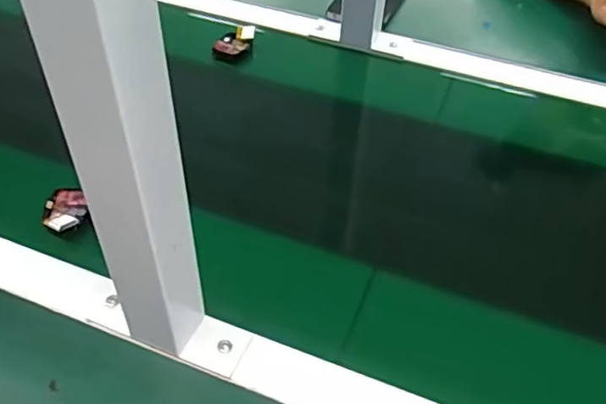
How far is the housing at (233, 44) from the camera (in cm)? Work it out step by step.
Edges: (213, 55), (256, 31)
Real span ≈ 5.7 cm
Span in pixels = √((256 − 213)² + (55 − 31)²) = 49 px
Focal length ≈ 600 px
Distance from the camera = focal length × real span ÷ span in pixels = 600 × 5.7 ÷ 49 = 69.8 cm
